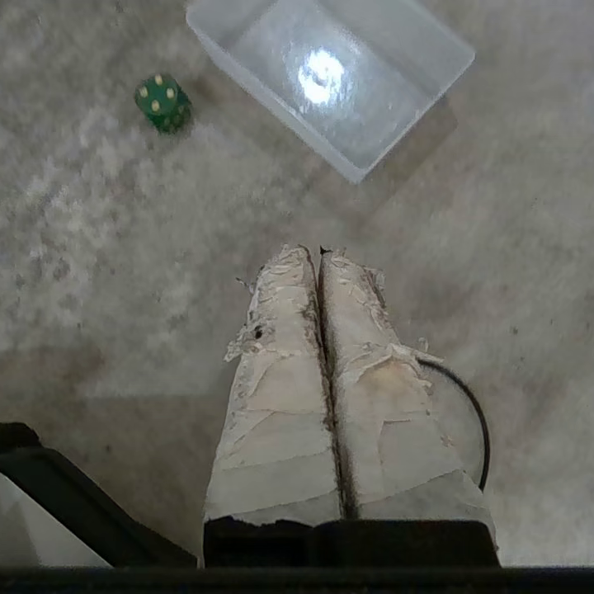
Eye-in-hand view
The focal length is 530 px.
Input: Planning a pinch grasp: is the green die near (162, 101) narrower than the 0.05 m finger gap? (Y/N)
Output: N
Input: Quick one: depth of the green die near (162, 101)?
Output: 59.0 cm
